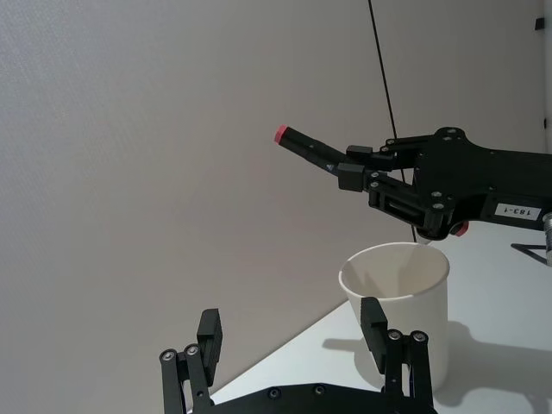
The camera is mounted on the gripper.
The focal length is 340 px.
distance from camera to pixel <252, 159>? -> 352 mm.
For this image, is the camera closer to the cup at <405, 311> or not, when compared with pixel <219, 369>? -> Yes.
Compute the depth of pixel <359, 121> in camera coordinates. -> 415 mm.
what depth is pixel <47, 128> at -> 261 mm.
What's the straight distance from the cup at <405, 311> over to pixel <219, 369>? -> 215 mm.
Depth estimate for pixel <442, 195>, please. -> 191 mm.
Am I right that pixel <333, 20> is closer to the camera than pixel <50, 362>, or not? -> No.
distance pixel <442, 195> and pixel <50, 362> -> 324 mm.
